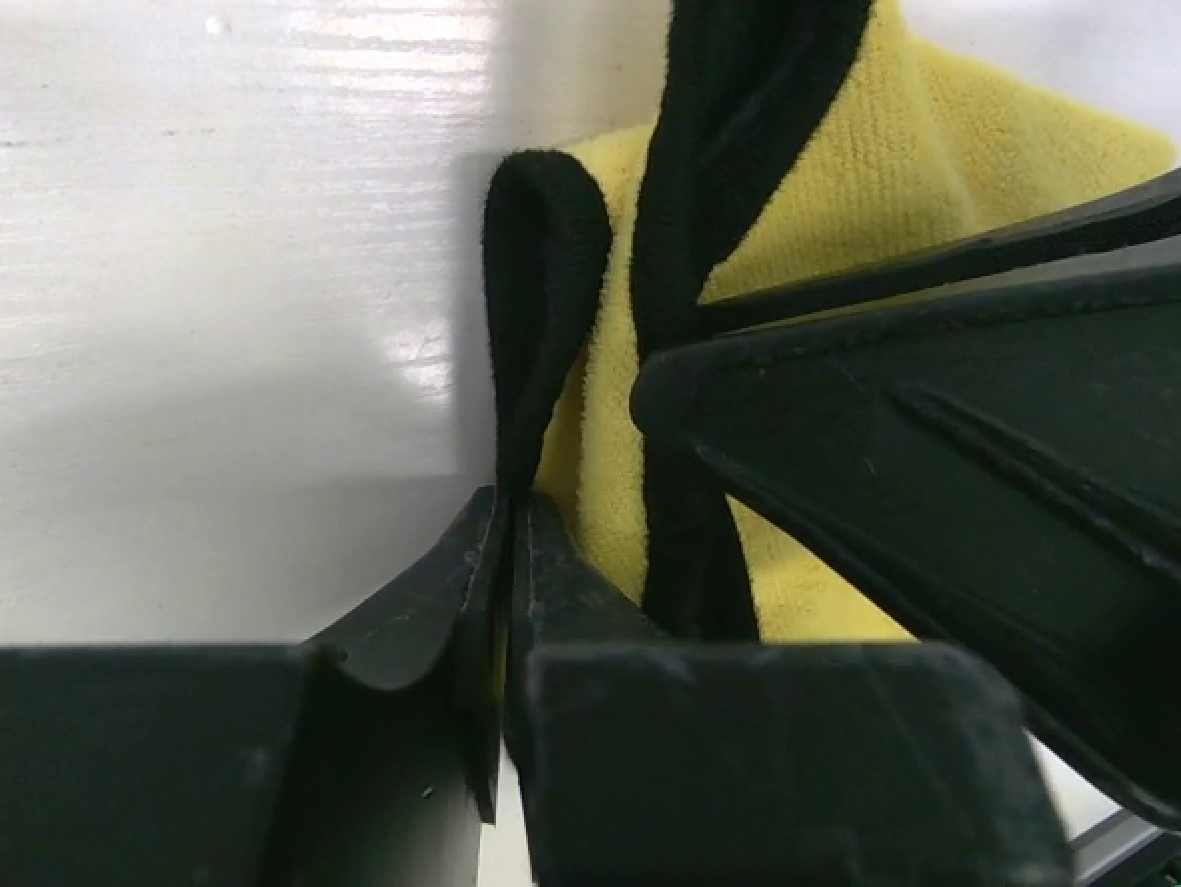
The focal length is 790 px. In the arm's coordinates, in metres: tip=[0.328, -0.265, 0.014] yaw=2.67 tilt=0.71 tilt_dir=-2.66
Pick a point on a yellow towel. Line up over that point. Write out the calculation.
Yellow towel: at (933, 151)
Spot straight below the gripper: (512, 500)
Error right in the image ≈ 0.072 m
Error up in the image ≈ 0.063 m
Image right, in the arm's axes = (cos(yaw), sin(yaw)) = (cos(2.67), sin(2.67)) = (-0.891, 0.454)
Image up, in the arm's axes = (-sin(yaw), cos(yaw)) = (-0.454, -0.891)
Move = error right * image right + error up * image up = 0.072 * (-0.891, 0.454) + 0.063 * (-0.454, -0.891) = (-0.093, -0.023) m
Goal = tip + move = (0.328, -0.265) + (-0.093, -0.023) = (0.235, -0.288) m
Length of the move = sqrt((-0.093)^2 + (-0.023)^2) = 0.096 m
Lined up before the move (within 0.02 m)? 0.096 >= 0.02, so no
